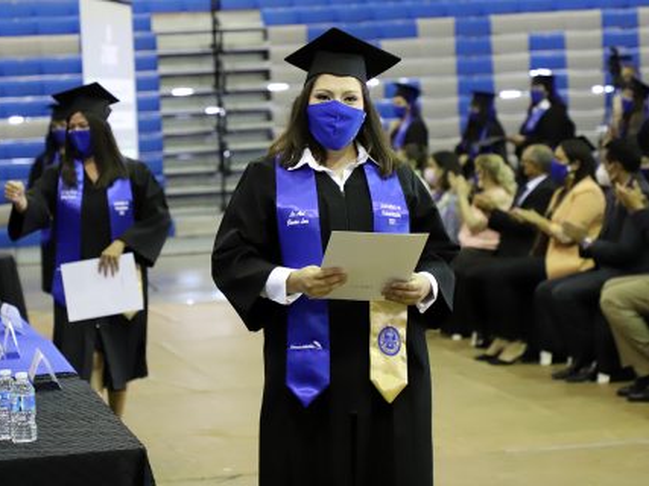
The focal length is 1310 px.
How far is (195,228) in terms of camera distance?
16235 mm

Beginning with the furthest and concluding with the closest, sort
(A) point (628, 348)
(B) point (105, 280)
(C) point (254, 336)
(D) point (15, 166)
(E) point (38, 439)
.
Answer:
(D) point (15, 166)
(C) point (254, 336)
(A) point (628, 348)
(B) point (105, 280)
(E) point (38, 439)

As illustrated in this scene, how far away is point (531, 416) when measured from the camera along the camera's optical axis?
276 inches

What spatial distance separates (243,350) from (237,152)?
25.8ft

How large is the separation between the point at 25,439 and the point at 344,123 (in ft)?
3.74

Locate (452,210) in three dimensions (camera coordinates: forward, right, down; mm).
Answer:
(10135, 984, -252)

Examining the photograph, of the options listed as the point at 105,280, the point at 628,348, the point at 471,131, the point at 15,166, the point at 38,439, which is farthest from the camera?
the point at 15,166

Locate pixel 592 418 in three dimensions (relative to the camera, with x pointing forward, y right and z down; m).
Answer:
(6.91, 1.40, 0.92)

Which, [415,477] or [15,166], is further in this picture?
[15,166]

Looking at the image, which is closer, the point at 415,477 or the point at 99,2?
the point at 415,477

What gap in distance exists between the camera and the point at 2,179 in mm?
15762

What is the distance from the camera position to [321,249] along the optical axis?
337 cm

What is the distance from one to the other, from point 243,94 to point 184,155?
1.11 m

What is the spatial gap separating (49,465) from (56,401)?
0.66 meters

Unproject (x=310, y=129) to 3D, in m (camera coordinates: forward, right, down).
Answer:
(3.45, -0.04, -0.30)

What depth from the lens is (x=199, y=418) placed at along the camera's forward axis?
23.4 feet

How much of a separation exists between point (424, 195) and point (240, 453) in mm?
3024

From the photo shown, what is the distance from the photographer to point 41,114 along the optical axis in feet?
52.7

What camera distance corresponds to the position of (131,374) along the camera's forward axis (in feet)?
20.5

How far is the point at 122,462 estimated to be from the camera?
3.14 m

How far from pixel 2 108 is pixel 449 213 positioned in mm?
7741

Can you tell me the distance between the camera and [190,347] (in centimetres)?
951

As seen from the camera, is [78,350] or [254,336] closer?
[78,350]
